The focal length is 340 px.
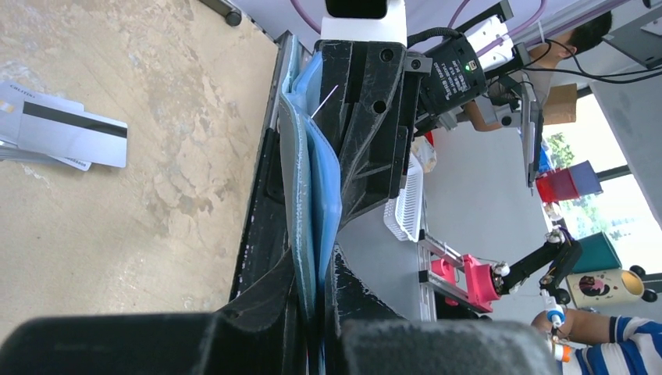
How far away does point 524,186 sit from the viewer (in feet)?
8.111

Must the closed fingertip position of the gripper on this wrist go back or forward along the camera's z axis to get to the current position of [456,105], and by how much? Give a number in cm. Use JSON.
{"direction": "forward", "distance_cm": 14.6}

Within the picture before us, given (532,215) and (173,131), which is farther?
(532,215)

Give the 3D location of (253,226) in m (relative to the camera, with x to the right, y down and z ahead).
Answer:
(-0.119, 0.052, 0.483)

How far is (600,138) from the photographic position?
255.4cm

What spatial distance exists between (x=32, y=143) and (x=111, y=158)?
62 millimetres

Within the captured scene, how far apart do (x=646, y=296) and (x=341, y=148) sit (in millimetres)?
2631

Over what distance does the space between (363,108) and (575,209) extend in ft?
9.482

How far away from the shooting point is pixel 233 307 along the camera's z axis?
7.6 centimetres

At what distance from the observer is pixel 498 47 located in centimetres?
43.3

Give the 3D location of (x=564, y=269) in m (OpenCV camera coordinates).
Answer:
(0.584, 0.201, 0.851)

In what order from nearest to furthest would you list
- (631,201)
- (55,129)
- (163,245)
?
(55,129) → (163,245) → (631,201)

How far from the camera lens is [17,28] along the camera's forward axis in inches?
13.06

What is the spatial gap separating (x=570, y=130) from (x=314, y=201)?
3.286 meters

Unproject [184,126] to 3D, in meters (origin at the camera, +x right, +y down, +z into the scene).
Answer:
(-0.204, -0.087, 0.450)

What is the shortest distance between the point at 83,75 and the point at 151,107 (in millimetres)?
74

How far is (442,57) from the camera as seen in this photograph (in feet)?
0.917

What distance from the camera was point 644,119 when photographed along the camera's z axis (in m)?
2.414

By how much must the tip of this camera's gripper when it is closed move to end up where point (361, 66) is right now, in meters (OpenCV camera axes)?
(0.024, -0.101, 0.060)

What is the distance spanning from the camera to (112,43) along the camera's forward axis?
40.4 centimetres

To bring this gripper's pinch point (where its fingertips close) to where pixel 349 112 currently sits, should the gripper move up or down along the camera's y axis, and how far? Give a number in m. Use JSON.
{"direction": "up", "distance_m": 0.071}

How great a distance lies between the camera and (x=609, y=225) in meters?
2.305

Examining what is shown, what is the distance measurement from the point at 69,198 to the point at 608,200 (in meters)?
3.000

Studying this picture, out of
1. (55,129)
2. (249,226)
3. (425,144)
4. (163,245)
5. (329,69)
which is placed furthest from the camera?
(425,144)

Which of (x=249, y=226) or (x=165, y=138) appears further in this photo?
(x=249, y=226)

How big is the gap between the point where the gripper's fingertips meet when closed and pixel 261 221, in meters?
0.365

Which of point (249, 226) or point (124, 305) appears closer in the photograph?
point (124, 305)
